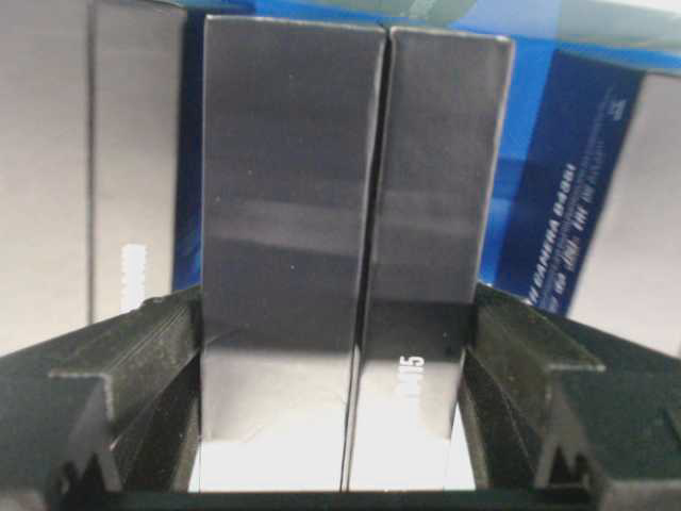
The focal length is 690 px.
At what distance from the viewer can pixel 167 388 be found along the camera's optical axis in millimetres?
129

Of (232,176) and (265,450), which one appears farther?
(265,450)

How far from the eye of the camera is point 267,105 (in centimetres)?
11.4

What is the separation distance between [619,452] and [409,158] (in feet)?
0.20

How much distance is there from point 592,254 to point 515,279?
0.06 metres

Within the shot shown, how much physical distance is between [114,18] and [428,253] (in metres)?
0.09

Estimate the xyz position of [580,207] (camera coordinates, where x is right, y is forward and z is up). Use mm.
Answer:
(62, 175, 15)

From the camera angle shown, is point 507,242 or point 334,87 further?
point 507,242

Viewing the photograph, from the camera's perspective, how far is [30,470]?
77 mm

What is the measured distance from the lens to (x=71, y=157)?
167mm

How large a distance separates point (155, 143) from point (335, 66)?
0.224ft

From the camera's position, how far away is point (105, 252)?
176 millimetres

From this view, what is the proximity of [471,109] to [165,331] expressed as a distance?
0.06 m

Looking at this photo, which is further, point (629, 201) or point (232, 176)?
point (629, 201)

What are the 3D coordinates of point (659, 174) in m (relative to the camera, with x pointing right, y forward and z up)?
(0.073, 0.156, 0.020)

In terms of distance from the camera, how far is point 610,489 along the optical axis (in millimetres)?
77

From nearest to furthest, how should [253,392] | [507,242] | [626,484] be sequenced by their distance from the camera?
[626,484], [253,392], [507,242]

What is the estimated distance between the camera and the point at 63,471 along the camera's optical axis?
0.267 ft

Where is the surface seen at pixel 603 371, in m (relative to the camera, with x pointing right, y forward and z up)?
(0.035, 0.090, -0.014)

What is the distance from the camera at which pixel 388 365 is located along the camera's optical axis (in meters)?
0.14

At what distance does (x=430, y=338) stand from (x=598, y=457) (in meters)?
0.06

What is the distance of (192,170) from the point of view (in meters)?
0.18

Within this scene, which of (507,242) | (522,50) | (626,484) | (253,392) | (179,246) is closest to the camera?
(626,484)
